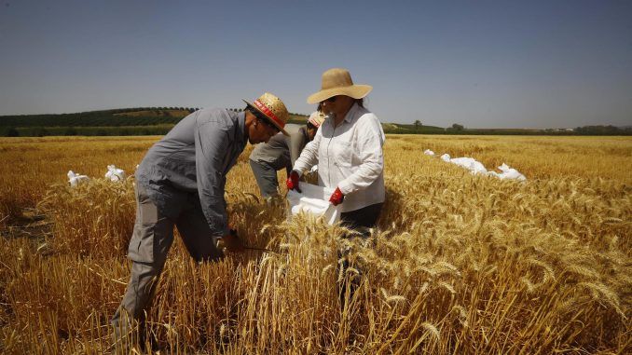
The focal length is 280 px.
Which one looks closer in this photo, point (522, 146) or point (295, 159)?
point (295, 159)

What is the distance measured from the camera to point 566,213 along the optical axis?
3.40 meters

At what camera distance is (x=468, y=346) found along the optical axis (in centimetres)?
182

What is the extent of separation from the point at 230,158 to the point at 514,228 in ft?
8.30

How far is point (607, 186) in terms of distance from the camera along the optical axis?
548 centimetres

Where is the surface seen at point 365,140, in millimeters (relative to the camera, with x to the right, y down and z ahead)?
(479, -358, 2703)

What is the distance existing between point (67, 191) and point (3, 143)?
2576cm

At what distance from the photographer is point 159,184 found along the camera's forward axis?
6.83ft

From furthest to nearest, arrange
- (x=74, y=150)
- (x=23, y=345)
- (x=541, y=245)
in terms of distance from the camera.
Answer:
(x=74, y=150), (x=541, y=245), (x=23, y=345)

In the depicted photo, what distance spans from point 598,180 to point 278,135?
6742 mm

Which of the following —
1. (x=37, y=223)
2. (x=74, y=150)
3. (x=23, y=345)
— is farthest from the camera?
(x=74, y=150)

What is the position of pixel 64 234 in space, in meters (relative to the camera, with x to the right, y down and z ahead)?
(-3.24, 0.73, 3.63)

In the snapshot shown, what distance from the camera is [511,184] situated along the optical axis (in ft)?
16.7

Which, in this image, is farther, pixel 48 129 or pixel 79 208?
pixel 48 129

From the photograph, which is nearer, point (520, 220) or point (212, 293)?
point (212, 293)

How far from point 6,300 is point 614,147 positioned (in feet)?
98.7

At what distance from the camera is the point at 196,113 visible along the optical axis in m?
2.18

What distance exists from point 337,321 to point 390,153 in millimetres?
12753

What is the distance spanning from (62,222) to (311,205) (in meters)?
3.43

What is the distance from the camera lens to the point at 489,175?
6406 millimetres

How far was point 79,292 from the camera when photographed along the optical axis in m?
2.30

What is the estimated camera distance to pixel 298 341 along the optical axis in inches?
73.3

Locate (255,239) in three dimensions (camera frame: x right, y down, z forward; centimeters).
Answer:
(-62, 64, 288)
